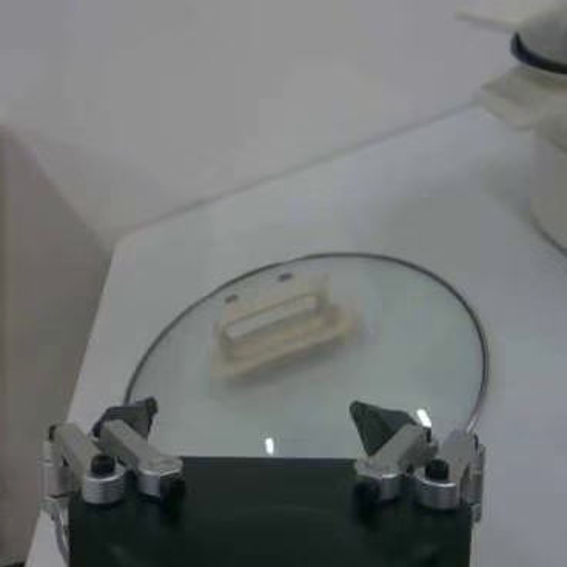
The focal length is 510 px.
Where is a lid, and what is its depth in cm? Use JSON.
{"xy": [335, 330], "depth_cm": 36.3}
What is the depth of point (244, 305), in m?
0.366
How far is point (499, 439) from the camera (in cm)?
29.5
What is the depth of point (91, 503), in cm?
14.4
